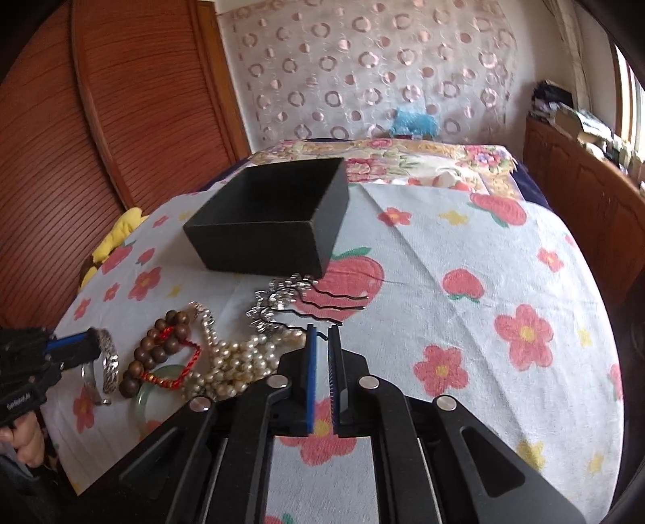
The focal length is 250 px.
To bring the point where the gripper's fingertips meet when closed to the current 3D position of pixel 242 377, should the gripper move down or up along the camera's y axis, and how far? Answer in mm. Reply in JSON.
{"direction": "down", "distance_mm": 28}

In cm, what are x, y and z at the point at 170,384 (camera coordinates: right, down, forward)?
(-10.8, 8.1, 14.1)

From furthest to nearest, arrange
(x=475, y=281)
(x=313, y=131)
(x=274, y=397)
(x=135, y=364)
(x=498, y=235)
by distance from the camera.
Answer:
(x=313, y=131)
(x=498, y=235)
(x=475, y=281)
(x=135, y=364)
(x=274, y=397)

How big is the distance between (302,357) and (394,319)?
0.092m

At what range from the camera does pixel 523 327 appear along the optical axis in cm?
13.3

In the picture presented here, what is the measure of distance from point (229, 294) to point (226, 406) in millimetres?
153

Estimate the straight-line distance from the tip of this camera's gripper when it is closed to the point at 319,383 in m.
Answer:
0.035

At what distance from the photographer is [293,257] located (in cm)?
19.1

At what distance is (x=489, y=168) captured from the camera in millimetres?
885

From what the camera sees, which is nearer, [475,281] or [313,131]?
[475,281]

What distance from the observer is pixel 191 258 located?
262 mm

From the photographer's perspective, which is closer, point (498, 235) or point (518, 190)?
point (498, 235)

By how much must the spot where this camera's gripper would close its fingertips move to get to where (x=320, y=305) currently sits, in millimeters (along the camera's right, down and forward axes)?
(-2, -11, 56)

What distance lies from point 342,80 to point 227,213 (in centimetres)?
193.4

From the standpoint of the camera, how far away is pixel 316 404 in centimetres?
13.3

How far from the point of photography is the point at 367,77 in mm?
1454

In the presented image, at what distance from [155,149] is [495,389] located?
1198 mm

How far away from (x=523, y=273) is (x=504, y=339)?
7.6cm

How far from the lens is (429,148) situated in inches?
42.02

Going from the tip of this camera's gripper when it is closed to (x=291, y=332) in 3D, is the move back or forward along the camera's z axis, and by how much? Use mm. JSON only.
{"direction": "forward", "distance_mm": 31}

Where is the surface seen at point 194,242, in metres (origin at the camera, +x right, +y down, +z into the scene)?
(-0.118, -0.027, 0.208)

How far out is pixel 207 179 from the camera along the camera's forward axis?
3.665 feet

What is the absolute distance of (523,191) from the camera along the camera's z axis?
726 millimetres

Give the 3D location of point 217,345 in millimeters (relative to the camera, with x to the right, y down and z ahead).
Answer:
(-76, 53, 164)

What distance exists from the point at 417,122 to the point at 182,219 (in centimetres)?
188.0

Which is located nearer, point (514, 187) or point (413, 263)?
point (413, 263)

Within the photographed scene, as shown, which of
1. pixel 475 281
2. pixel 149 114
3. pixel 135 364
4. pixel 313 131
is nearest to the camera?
pixel 135 364
